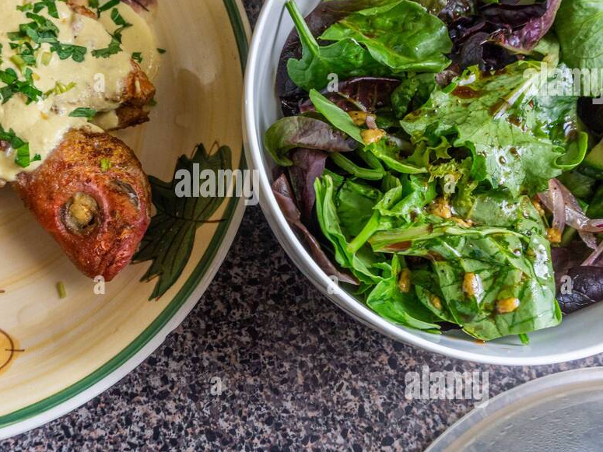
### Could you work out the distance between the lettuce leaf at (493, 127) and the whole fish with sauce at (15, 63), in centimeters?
The distance is about 22.3 centimeters.

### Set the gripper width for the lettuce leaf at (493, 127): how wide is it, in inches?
2.2 inches or so.

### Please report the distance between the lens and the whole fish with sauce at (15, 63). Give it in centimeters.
43.1 centimeters.

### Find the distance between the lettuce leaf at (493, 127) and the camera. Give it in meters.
I'd estimate 0.397 meters.

